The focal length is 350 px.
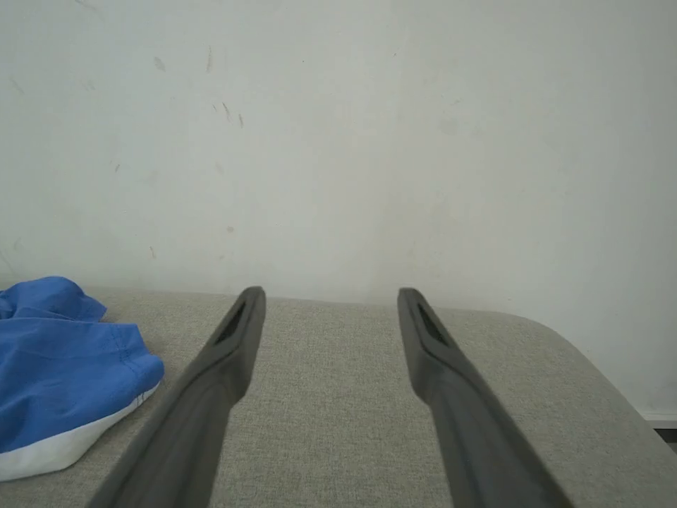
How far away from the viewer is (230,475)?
0.213m

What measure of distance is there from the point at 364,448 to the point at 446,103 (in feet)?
1.306

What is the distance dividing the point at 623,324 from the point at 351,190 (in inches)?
20.07

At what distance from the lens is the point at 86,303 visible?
0.324m

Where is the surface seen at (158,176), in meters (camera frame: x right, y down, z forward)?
(-0.251, -0.108, 0.475)

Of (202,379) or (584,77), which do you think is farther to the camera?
(584,77)

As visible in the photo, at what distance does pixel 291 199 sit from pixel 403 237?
0.172 m

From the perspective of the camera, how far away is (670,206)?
487mm

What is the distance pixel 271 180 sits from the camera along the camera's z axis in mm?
479

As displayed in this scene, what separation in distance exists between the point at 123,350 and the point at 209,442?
25.7 centimetres

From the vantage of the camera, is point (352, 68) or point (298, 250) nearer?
point (352, 68)

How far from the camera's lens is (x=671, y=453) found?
26.4 centimetres

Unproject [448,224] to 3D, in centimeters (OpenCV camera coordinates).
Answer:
(15.8, -4.3, 50.6)

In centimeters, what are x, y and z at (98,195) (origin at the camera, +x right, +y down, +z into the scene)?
(-34.7, -8.4, 48.9)

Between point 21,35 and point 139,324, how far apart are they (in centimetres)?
38.5

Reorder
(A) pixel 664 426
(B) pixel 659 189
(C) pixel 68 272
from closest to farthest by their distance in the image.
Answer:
(B) pixel 659 189 → (C) pixel 68 272 → (A) pixel 664 426

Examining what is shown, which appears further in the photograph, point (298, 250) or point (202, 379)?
point (298, 250)

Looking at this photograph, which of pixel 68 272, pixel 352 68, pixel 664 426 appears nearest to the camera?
pixel 352 68

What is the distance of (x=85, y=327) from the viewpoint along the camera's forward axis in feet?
0.909

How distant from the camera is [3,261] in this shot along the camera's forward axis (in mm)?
549

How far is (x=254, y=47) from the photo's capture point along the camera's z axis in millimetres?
407

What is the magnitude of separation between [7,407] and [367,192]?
41.6 centimetres

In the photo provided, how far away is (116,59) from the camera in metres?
0.407
